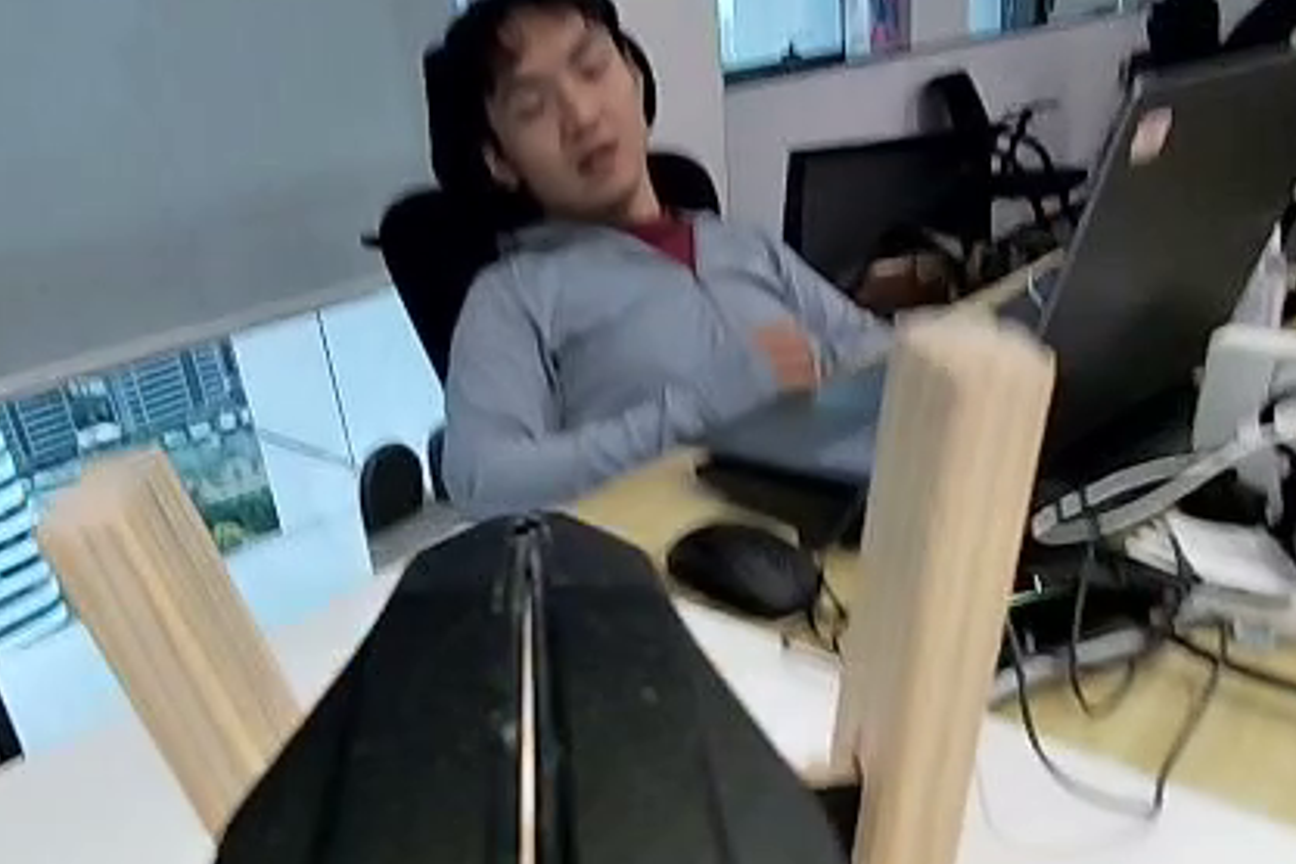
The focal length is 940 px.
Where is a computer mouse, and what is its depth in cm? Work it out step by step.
Location: (747, 567)
Edges: (686, 539), (811, 601)
Apparent size = sqrt((811 - 686)**2 + (601 - 539)**2) = 140 px
True size ~ 9.2 cm
Depth = focal length * true size / apparent size = 940 * 9.2 / 140 = 61.8 cm
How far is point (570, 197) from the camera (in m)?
1.02
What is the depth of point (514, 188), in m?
1.05
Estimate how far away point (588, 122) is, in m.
0.98
